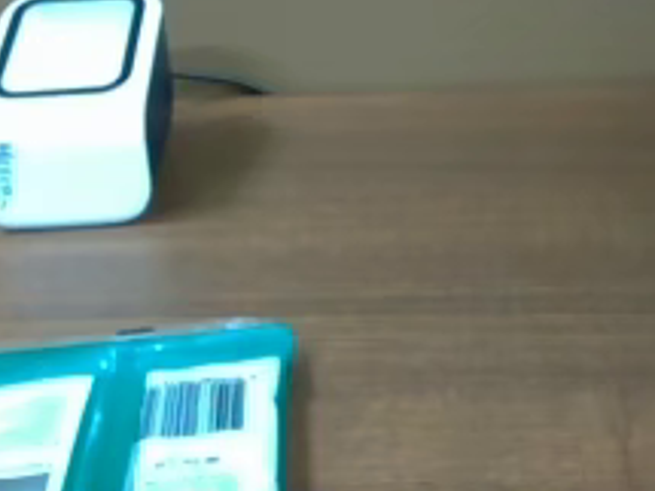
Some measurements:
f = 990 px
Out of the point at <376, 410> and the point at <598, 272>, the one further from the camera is the point at <598, 272>.
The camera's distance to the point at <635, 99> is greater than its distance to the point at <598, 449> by 0.24 m.
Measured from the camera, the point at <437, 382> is 0.39 m away.
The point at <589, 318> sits 0.41 m from the camera.
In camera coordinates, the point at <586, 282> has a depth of 0.43 m.
